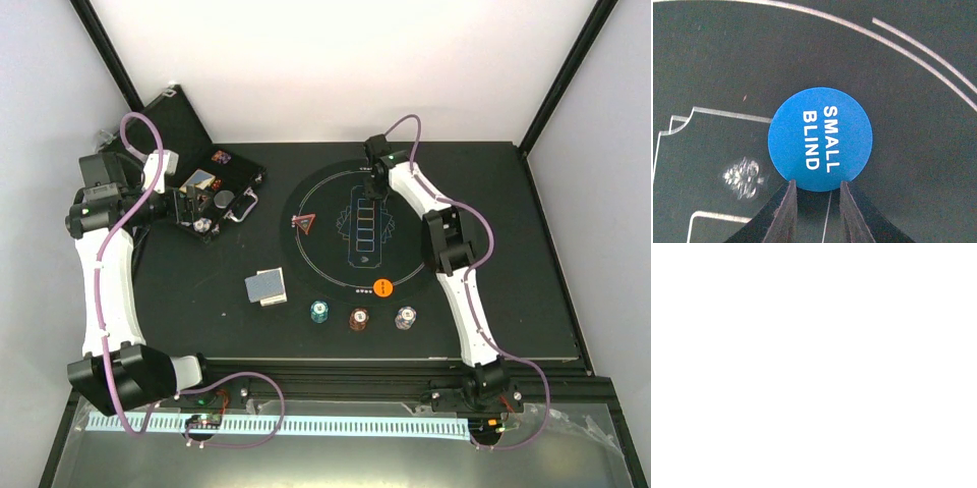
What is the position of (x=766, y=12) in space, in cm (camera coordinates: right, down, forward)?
(-2.2, -5.2, 9.4)

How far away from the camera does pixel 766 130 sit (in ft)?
0.31

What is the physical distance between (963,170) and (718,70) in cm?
13.0

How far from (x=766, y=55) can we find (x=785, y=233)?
0.251 feet

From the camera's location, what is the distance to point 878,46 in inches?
3.76

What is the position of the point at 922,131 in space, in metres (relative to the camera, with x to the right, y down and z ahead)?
(0.054, 0.005, 0.097)

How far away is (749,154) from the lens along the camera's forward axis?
0.10 m

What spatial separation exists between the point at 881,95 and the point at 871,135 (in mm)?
21

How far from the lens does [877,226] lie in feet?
0.18

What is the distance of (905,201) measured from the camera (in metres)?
0.10

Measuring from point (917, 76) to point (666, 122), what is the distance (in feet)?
0.40

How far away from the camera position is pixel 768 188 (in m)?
0.10

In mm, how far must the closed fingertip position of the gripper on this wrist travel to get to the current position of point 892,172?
37

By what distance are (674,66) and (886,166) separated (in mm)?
113

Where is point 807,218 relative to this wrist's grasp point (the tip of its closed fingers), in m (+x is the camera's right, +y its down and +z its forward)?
(-0.005, 0.014, 0.001)

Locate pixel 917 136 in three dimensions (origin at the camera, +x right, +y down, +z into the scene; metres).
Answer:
(0.051, 0.007, 0.097)

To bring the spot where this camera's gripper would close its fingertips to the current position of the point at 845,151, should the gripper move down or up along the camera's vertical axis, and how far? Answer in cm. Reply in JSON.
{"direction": "up", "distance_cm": 2.0}

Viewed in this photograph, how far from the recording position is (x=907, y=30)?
96mm

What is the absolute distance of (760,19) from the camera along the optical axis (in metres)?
0.09

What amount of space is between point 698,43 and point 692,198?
0.07 metres

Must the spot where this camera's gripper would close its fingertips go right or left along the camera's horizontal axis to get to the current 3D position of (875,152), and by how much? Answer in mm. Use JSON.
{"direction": "right", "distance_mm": 28}

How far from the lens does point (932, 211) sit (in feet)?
0.32
